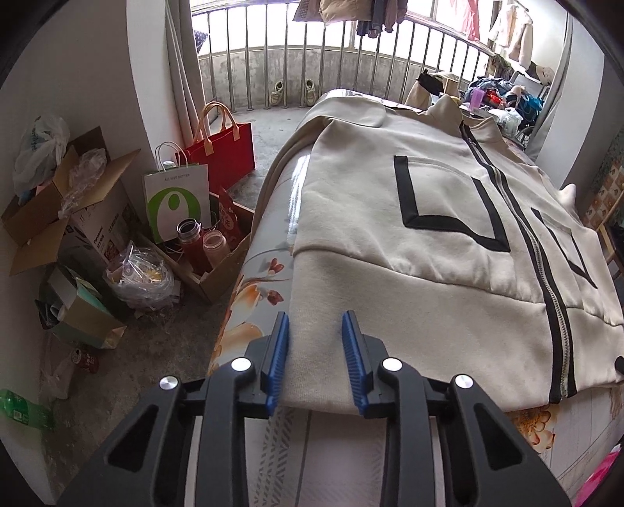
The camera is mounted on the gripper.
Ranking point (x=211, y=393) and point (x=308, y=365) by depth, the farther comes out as point (x=308, y=365).
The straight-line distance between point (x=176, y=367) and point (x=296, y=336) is 60.0 cm.
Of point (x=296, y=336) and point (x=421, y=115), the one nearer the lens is point (x=296, y=336).
